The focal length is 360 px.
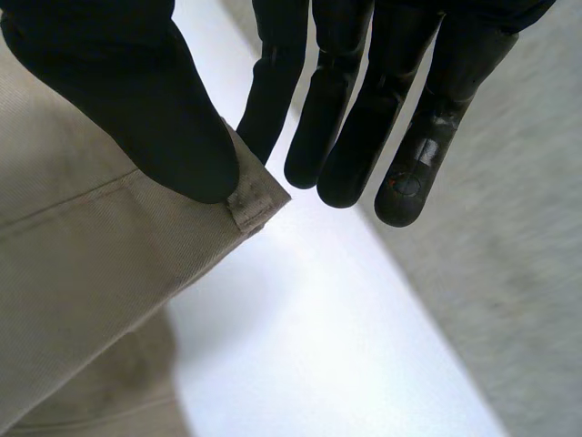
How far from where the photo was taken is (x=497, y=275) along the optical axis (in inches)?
22.33

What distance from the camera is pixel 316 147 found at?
0.146m

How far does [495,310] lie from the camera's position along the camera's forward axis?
1.887 feet

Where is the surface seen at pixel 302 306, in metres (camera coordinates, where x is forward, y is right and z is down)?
(0.391, 0.016, 0.099)

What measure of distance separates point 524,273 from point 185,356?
52.2cm

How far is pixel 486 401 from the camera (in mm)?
599

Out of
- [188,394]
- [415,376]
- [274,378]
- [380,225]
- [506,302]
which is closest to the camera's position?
[188,394]

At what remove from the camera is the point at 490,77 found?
0.537m

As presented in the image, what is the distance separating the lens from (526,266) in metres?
0.545

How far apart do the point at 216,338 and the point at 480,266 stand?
469 mm

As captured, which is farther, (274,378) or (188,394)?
(274,378)

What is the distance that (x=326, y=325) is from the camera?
0.400m

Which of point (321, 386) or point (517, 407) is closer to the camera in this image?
point (321, 386)

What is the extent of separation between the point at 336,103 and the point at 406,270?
0.558 m

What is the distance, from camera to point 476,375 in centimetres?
60.2

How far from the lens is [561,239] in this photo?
516 millimetres

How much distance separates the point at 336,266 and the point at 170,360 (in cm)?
28.3

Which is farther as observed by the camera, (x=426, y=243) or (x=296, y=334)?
(x=426, y=243)

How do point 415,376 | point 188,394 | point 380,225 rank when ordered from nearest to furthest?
point 188,394 < point 415,376 < point 380,225

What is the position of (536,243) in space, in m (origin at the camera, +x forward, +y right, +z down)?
(0.534, 0.373, 0.042)

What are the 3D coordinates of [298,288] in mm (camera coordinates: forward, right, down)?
(406, 12, 82)

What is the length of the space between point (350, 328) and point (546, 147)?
386mm
